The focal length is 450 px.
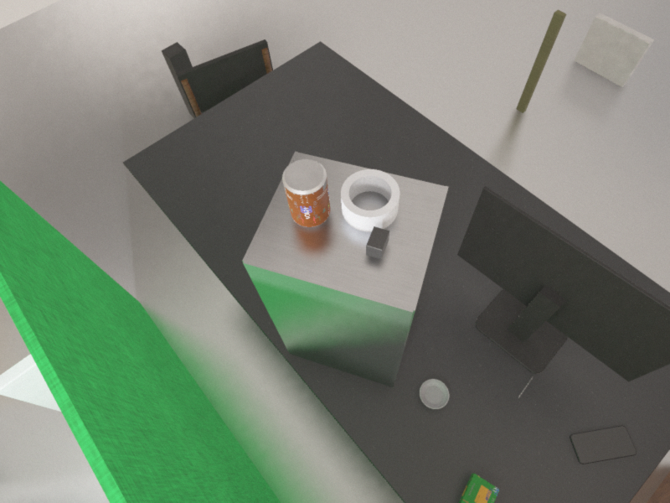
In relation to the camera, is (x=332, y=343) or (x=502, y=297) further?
(x=502, y=297)

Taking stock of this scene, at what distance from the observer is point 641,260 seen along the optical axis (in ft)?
7.566

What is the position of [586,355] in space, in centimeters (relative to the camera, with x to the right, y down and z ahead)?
(70.4, 28.9, 125.9)

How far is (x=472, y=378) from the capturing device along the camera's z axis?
124.5cm

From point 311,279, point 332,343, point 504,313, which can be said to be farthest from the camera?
point 504,313

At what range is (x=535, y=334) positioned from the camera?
128.5 centimetres

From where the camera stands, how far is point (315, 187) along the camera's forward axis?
733mm

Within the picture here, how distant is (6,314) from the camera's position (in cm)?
235.3

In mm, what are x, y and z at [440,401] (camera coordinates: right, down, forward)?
(286, 406, 1215)

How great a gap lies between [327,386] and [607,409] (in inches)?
29.29

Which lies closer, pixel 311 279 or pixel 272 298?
pixel 311 279

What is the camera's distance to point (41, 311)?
926 mm

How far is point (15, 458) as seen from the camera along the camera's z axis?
2013mm

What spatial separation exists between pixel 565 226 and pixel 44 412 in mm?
2351

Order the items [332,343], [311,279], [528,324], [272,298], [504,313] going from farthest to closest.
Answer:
[504,313]
[528,324]
[332,343]
[272,298]
[311,279]

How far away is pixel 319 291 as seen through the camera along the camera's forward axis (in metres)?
0.795

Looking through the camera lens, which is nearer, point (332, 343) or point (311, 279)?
point (311, 279)

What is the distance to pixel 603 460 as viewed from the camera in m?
1.126

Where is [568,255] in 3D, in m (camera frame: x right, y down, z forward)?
(0.489, 0.008, 0.943)

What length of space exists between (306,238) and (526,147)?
2.305 meters

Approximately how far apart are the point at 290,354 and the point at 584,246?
97.8 cm

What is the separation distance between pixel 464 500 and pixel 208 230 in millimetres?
1092

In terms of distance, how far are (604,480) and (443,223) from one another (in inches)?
32.21
